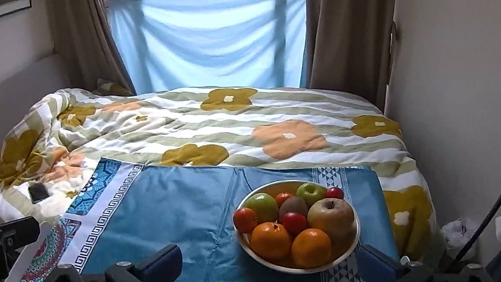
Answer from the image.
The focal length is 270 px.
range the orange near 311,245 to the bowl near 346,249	2.5 in.
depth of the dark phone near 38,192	31.1 in.
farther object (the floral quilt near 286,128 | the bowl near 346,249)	The floral quilt.
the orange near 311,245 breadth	2.2 in.
